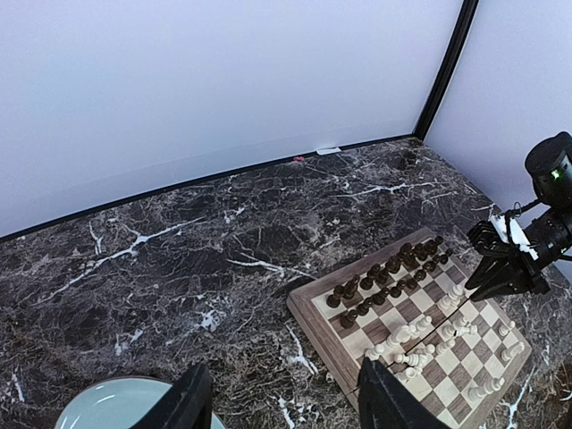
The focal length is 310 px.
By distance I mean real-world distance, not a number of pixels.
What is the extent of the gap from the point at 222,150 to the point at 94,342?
0.38 meters

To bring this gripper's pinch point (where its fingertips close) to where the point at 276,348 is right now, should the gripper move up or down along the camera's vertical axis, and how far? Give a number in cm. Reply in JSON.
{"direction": "down", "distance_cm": 10.2}

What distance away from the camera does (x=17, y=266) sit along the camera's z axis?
33.9 cm

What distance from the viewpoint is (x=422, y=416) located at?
0.187 ft

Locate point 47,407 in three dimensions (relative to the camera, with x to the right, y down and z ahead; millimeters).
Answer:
(-259, 215, 229)

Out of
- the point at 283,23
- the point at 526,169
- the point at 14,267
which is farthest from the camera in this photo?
the point at 283,23

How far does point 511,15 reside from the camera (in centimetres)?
48.8

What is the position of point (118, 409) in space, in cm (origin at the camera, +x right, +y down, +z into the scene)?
(-16.4, 19.9, 24.2)

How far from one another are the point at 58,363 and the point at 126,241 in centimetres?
20.0

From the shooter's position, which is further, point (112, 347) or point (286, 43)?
point (286, 43)

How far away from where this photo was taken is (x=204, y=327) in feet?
1.13

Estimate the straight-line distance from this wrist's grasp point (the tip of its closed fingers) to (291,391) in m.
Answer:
0.26

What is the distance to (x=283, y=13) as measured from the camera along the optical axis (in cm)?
41.4

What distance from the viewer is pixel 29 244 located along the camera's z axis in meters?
0.37

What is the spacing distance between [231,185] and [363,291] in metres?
0.28

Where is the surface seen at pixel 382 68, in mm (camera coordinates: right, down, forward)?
(235, -330, 607)

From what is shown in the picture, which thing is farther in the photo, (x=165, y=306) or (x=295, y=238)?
(x=295, y=238)

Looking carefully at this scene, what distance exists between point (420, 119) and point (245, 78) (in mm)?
611

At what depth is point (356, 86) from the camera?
606 millimetres

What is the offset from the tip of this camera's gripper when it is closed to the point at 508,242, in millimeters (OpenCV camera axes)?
(235, -26, 163)

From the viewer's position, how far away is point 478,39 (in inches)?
23.54

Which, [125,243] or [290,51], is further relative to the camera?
[290,51]

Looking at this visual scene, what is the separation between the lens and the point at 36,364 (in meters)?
0.26

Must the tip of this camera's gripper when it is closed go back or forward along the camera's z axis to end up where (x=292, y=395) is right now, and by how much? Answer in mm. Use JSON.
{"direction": "forward", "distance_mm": 208}

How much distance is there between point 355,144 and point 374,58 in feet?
0.69

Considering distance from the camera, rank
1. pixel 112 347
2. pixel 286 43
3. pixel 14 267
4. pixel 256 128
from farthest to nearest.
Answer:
pixel 256 128 → pixel 286 43 → pixel 14 267 → pixel 112 347

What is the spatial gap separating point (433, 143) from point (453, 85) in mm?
193
